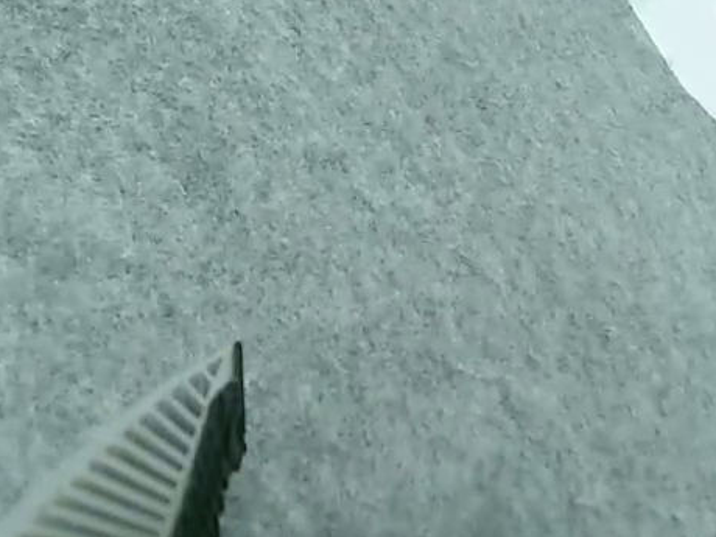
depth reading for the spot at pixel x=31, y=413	155 millimeters
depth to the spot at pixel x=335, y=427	199 millimeters
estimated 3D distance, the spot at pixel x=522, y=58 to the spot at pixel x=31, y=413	266 millimeters
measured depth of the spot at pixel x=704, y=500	280 millimeters
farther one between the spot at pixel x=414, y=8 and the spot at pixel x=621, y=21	the spot at pixel x=621, y=21
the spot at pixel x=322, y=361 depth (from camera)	205 millimeters
